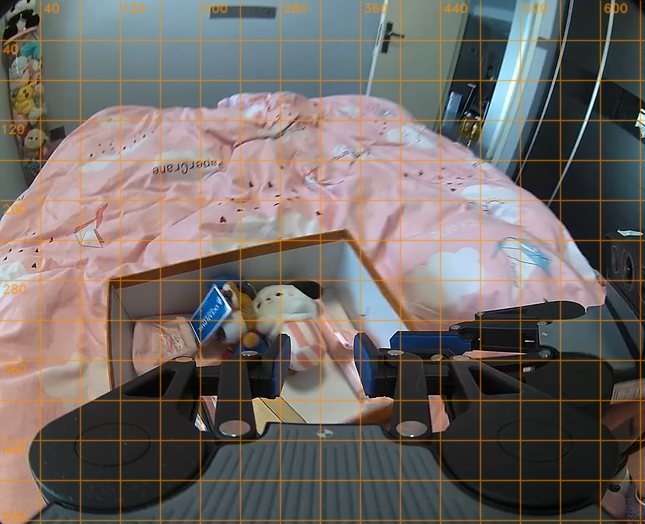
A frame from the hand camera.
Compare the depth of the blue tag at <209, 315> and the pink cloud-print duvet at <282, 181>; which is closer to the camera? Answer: the blue tag
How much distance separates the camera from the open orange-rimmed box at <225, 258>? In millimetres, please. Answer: 325 mm
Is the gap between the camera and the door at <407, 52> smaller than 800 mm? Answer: nope
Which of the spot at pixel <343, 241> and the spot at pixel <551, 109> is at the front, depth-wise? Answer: the spot at pixel <343, 241>
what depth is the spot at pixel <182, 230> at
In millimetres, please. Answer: 443 mm
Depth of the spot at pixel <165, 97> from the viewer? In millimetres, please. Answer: 1532 mm
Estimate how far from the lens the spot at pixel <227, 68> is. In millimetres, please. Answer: 1578 mm
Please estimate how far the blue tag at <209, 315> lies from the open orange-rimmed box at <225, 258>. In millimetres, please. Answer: 66 mm
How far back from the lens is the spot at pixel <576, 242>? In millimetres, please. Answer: 1433 mm
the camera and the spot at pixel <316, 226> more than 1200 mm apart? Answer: nope
